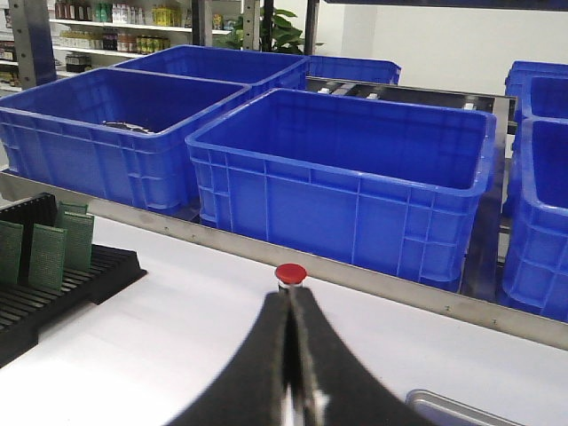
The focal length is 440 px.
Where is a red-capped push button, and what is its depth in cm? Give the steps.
Position in the image: (290, 274)
Endpoints: (278, 278), (305, 270)
Apparent size = sqrt((305 - 278)^2 + (278 - 270)^2) = 28 px
Actual size: about 3.5 cm
Depth = focal length * actual size / apparent size = 440 * 3.5 / 28 = 55.0 cm
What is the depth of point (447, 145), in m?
0.794
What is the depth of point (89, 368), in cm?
46.9
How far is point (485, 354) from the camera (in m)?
0.517
